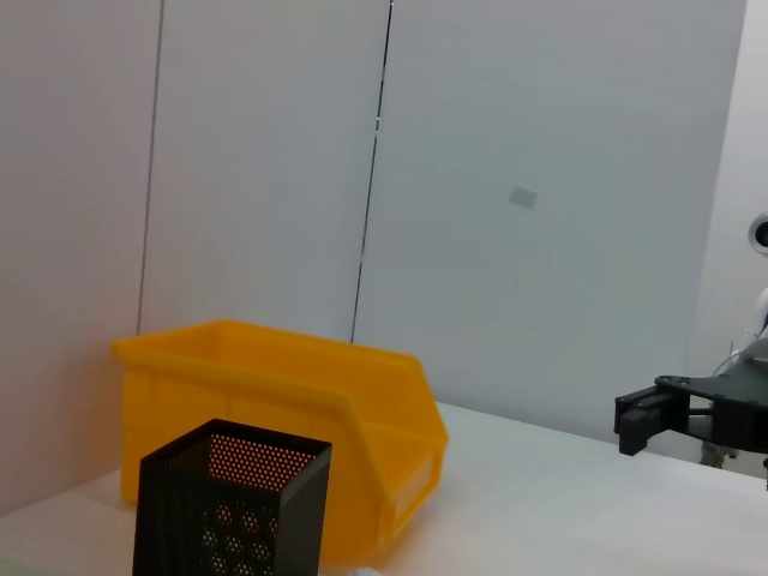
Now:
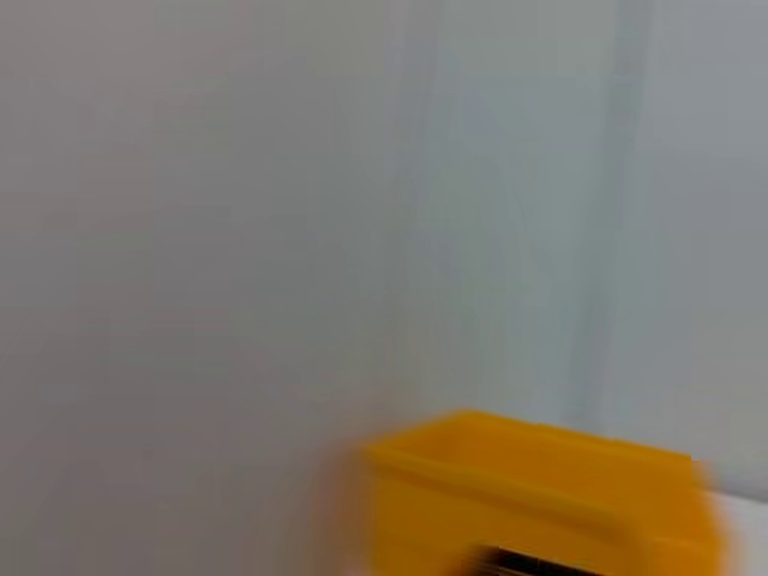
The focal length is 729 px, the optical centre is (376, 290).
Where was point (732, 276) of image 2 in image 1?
[368, 189]
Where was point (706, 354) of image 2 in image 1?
[346, 256]
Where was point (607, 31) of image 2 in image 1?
out of view
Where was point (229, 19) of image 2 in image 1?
out of view
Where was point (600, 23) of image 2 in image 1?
out of view
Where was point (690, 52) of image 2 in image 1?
out of view
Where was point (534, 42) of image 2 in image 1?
out of view
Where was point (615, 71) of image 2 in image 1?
out of view
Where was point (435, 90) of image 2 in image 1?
out of view
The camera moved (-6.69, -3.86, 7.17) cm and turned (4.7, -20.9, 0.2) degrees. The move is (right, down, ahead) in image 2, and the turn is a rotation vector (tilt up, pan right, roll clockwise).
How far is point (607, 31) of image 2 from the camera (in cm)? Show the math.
In image 1: out of view, so can't triangulate
Estimated depth ~ 76.9 cm
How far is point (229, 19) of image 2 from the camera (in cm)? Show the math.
In image 1: out of view, so can't triangulate
Estimated depth ~ 38.8 cm
